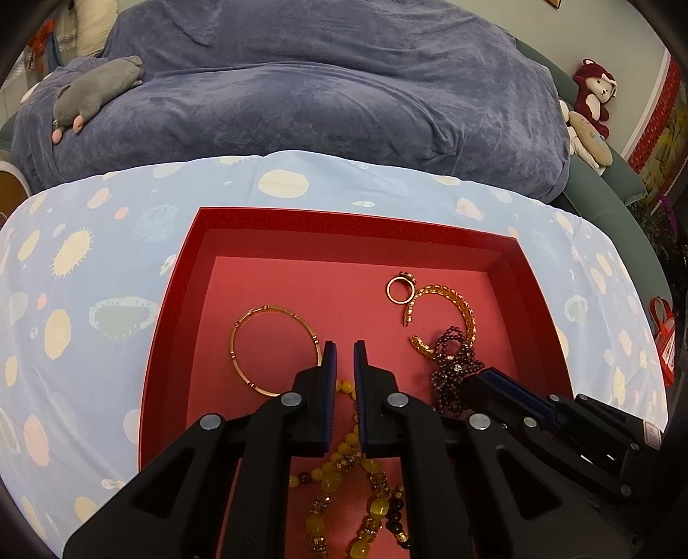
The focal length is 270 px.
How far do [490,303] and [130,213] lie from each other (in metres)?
0.36

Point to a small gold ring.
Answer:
[401, 289]

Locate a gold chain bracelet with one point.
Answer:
(447,310)

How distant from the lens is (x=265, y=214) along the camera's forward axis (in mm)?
158

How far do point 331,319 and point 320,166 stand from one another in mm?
183

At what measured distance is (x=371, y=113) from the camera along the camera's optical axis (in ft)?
1.96

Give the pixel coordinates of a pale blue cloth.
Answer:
(86, 301)

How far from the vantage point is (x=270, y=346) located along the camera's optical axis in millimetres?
157

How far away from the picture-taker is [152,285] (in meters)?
0.17

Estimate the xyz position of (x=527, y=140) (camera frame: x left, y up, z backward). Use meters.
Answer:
(-0.683, 0.517, -0.709)

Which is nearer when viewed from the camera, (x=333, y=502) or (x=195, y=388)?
(x=333, y=502)

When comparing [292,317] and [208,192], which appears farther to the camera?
[208,192]

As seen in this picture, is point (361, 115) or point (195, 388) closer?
point (195, 388)

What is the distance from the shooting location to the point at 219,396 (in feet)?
0.44

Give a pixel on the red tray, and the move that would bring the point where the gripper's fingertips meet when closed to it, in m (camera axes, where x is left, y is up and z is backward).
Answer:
(172, 327), offset (0.091, 0.009, 0.013)

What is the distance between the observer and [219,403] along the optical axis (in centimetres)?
13.1

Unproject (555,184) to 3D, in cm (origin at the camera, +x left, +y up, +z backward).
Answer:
(-86.5, 39.0, -77.4)

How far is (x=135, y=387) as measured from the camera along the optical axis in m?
0.12

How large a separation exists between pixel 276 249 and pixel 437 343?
0.427 ft

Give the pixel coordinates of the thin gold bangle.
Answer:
(275,348)

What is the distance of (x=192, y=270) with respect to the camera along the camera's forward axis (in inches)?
5.65

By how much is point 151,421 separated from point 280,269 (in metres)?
0.13
